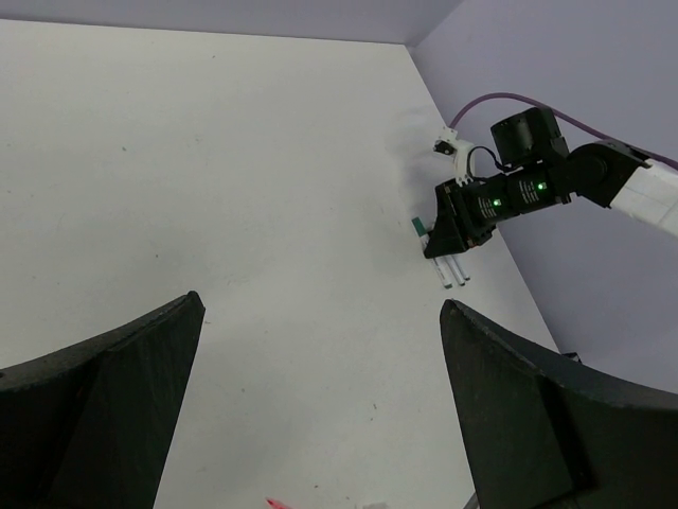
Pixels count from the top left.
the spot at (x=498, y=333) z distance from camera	4 in.
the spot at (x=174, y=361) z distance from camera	5 in.
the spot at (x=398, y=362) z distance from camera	21 in.
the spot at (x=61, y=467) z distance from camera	3 in.
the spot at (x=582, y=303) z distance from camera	31 in.
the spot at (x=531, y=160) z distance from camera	20 in.
